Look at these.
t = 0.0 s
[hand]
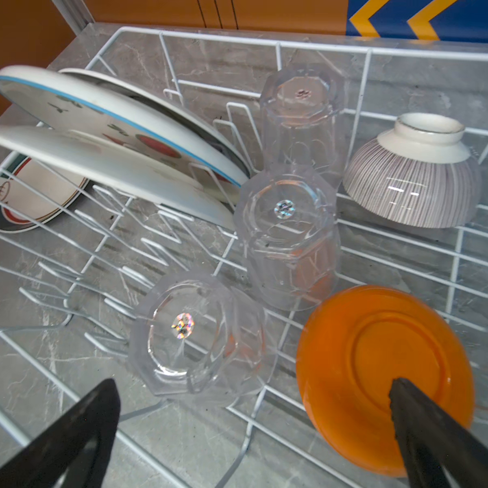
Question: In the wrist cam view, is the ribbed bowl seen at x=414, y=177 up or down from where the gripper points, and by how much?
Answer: up: 32 millimetres

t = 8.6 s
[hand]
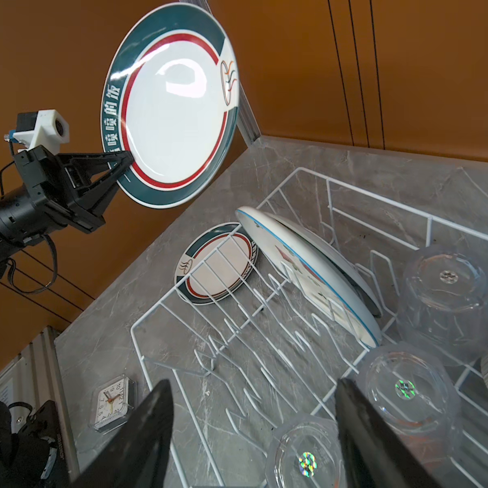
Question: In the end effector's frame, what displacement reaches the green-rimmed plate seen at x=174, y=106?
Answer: left: 86 millimetres, then up: 71 millimetres, then forward: 281 millimetres

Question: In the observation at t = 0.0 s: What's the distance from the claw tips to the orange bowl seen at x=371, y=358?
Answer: ~97 millimetres

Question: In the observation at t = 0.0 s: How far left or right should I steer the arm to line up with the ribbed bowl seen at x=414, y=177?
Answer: right: 122 millimetres

